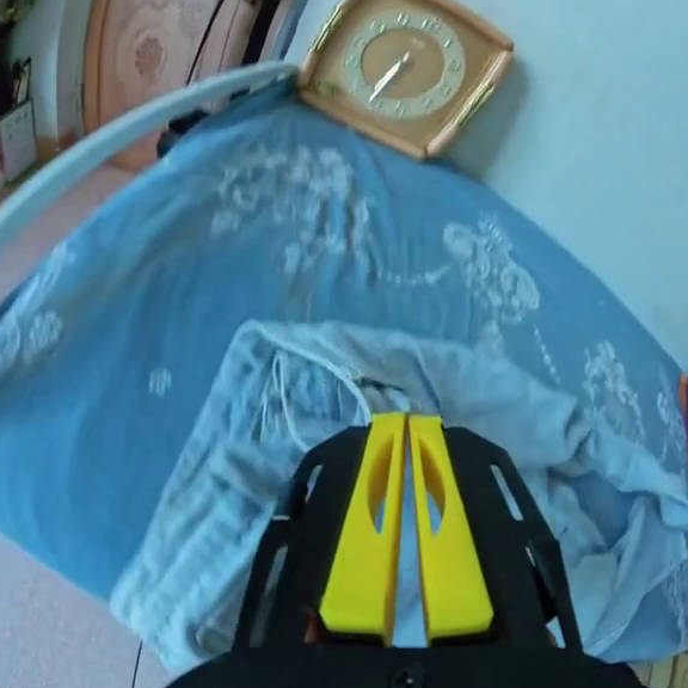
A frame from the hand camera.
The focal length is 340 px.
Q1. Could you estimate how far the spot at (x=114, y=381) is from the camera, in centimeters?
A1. 32.5 cm.

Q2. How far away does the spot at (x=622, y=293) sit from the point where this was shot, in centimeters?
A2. 92.6 cm.

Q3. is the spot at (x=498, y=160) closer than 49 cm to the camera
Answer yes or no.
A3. No.

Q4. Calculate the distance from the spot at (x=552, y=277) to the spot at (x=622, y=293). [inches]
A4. 17.8 in.

